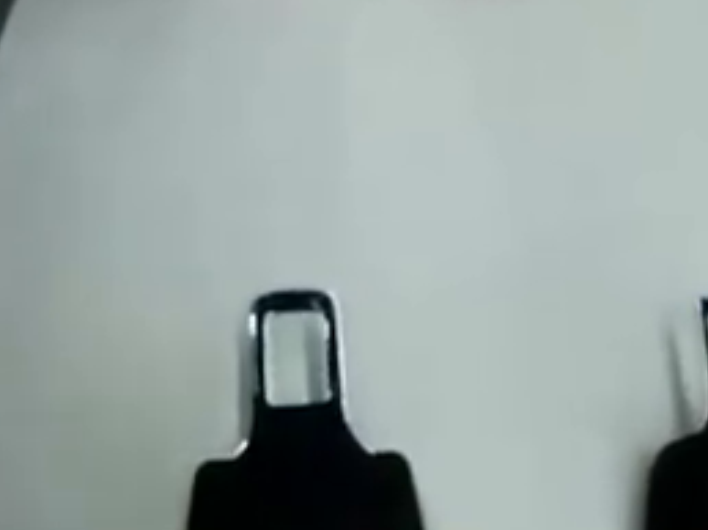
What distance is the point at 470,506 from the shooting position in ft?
0.427

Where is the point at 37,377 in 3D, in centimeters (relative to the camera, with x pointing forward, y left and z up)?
(13.9, 8.6, -3.0)

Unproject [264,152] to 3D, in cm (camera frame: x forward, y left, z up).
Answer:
(17.9, 2.7, 3.6)

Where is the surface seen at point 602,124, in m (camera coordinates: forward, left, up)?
(0.195, -0.091, 0.052)

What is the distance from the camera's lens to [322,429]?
13.1cm

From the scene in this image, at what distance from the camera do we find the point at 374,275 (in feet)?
0.523

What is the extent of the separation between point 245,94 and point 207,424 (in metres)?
0.113

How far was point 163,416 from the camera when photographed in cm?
13.7

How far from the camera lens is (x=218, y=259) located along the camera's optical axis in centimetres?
15.9

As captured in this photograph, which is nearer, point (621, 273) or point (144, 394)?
point (144, 394)

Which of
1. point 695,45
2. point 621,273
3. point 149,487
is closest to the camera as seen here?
point 149,487

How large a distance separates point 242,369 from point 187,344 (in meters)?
0.016

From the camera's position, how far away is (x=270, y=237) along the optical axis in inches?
6.43

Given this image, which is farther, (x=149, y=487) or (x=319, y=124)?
(x=319, y=124)

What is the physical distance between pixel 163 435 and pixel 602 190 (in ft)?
0.502

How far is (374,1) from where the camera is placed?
222 millimetres

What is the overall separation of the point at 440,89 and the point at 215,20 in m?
0.093

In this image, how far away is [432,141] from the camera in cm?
18.4

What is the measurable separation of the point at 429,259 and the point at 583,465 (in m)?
0.070

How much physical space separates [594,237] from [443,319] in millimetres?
59

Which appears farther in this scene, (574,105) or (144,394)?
(574,105)

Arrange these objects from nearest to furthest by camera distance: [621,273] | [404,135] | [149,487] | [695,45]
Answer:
1. [149,487]
2. [621,273]
3. [404,135]
4. [695,45]

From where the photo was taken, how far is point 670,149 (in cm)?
19.3
